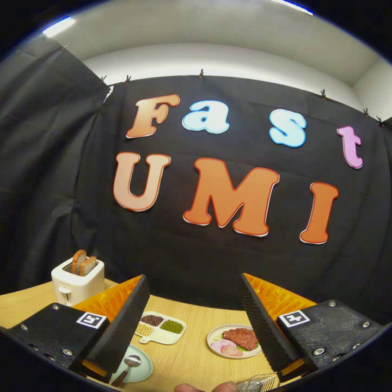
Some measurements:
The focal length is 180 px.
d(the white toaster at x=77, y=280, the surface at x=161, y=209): 0.535m
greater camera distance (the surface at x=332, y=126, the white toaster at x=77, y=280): the surface at x=332, y=126
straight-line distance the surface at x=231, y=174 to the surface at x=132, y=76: 1.273m
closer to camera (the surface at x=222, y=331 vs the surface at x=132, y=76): the surface at x=222, y=331
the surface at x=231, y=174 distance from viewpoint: 0.783m
